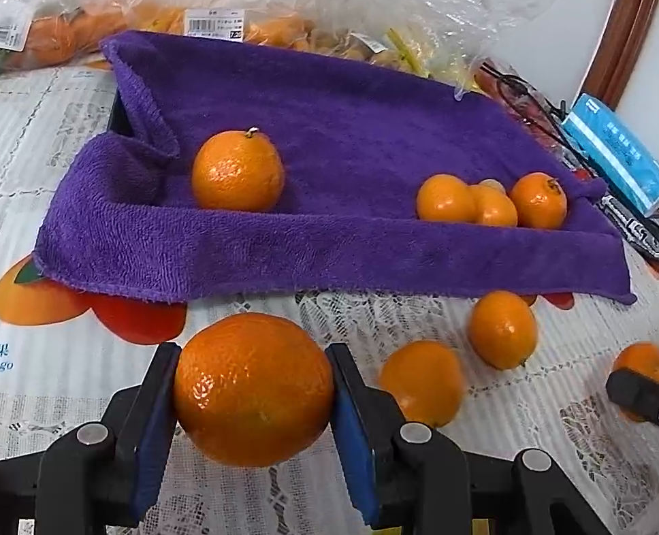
(1) Report the depth difference of the purple towel at (328, 156) with respect to the large orange at (253, 388). Round it.
Solution: Approx. 17 cm.
(2) What's the z-distance of the spot at (521, 160) from the camera? Round it.
Solution: Approx. 33 cm.
(3) Estimate the camera's range to the spot at (478, 178). Round it.
Solution: Approx. 31 cm.
(4) Pick the farther one: the spot at (50, 303) or the spot at (387, 77).
Solution: The spot at (387, 77).
(5) What is the depth value of the spot at (42, 310)? Round it.
Solution: Approx. 13 cm.
(6) Who's closer to the camera, the spot at (65, 451) or the spot at (336, 269)?
Solution: The spot at (65, 451).
(7) Say how far the large orange at (253, 388) is from the purple towel at (328, 156). Round it.
Solution: Approx. 19 cm.
